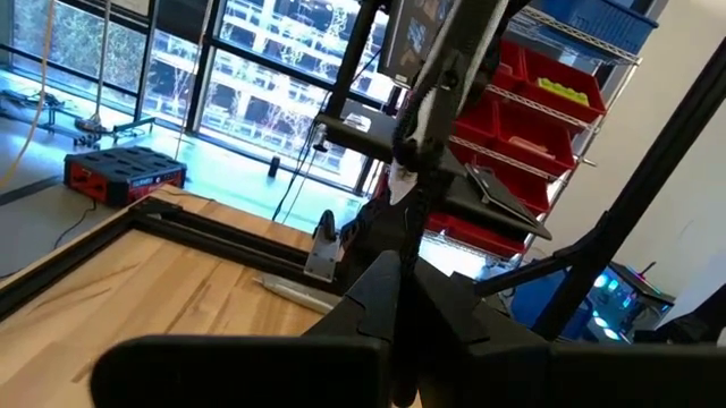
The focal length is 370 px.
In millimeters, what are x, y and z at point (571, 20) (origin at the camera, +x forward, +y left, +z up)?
(2086, -1175, 1072)

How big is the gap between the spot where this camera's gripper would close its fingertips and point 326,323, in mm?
49

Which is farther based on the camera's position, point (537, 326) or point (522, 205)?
point (522, 205)

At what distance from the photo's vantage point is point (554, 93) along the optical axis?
2.109 metres

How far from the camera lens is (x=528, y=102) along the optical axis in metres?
2.139

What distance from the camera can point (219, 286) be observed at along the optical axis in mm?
530

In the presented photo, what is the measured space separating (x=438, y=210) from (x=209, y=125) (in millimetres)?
2672

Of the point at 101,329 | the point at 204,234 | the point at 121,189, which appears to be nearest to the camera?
the point at 101,329

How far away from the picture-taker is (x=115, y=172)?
74.90 inches

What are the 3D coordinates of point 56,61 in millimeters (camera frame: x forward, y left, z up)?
(2664, 2275, 1071)

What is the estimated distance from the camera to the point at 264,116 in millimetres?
3086

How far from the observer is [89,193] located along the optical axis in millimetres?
1870

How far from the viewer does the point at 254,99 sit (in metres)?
3.031

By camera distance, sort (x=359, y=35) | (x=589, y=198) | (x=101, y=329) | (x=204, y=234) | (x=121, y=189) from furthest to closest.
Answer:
(x=589, y=198)
(x=121, y=189)
(x=359, y=35)
(x=204, y=234)
(x=101, y=329)

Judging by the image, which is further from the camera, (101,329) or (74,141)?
(74,141)

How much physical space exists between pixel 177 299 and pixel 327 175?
2853mm

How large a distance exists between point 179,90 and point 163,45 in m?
0.328

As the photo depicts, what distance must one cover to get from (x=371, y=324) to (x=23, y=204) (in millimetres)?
2210

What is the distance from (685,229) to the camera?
246.4 centimetres

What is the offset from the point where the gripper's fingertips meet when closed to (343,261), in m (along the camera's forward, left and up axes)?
(0.515, 0.050, -0.072)

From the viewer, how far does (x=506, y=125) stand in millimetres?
2250

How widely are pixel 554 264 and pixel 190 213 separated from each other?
0.623m

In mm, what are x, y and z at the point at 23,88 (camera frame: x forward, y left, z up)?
(2553, 2408, 833)

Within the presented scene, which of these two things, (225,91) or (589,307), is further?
(225,91)

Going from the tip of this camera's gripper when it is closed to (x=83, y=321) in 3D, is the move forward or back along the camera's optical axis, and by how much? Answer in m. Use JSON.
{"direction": "forward", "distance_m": 0.288}

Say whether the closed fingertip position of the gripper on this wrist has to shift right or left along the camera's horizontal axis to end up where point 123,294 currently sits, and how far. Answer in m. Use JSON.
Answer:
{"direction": "left", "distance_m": 0.311}

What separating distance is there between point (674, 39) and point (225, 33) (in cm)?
305.0
